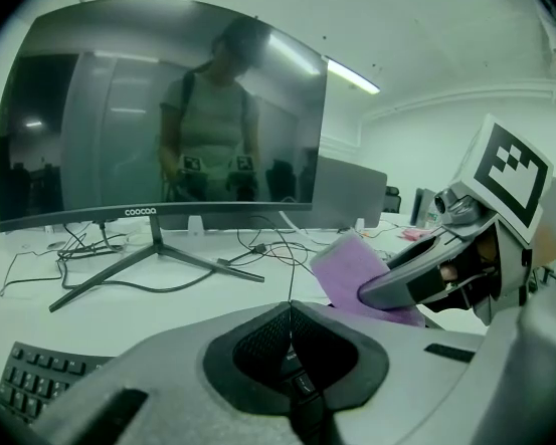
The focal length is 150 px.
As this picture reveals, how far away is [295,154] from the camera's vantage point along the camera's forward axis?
27.5 centimetres

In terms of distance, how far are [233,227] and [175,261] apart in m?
0.206

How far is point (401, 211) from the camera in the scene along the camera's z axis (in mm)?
2489

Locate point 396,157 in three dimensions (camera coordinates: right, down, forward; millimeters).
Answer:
(2413, -1368, 2481)

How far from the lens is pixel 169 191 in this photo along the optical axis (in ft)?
0.608

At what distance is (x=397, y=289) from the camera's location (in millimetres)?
92

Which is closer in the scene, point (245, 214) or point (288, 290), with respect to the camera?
point (288, 290)

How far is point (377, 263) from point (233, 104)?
0.918ft

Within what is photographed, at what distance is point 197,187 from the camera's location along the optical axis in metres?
0.205

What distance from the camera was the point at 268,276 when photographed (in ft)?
0.802

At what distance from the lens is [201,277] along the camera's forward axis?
8.52 inches

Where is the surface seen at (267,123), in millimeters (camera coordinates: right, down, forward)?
(-18, -168, 231)

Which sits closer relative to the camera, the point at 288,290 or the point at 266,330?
the point at 266,330

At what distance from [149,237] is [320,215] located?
20.22 inches

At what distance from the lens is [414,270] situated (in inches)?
3.26

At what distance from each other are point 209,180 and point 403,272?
0.826 feet

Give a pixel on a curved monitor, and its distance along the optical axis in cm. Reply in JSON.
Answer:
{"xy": [159, 121], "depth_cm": 15.1}

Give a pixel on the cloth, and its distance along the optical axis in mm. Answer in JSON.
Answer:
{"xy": [348, 269], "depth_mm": 133}

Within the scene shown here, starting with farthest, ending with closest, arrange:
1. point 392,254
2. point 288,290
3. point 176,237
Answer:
point 176,237
point 392,254
point 288,290
